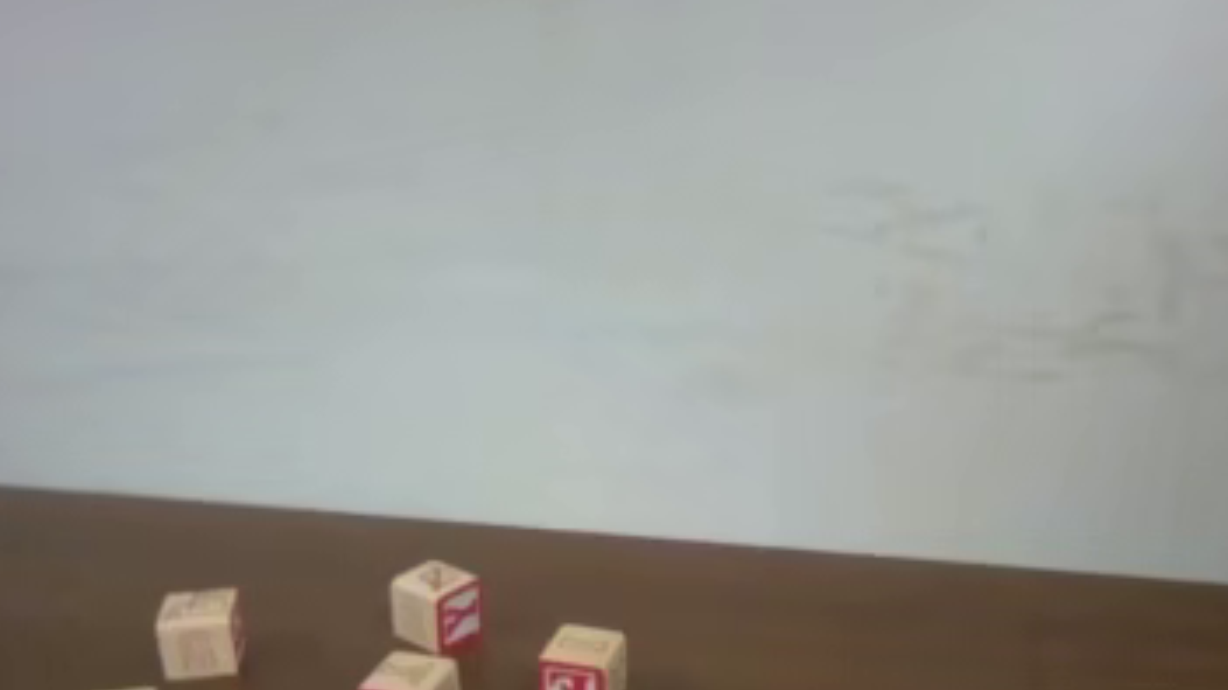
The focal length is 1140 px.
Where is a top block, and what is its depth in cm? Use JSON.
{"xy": [432, 593], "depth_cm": 53.2}
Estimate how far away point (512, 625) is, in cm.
57.2
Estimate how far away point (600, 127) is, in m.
0.583
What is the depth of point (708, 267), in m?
0.606
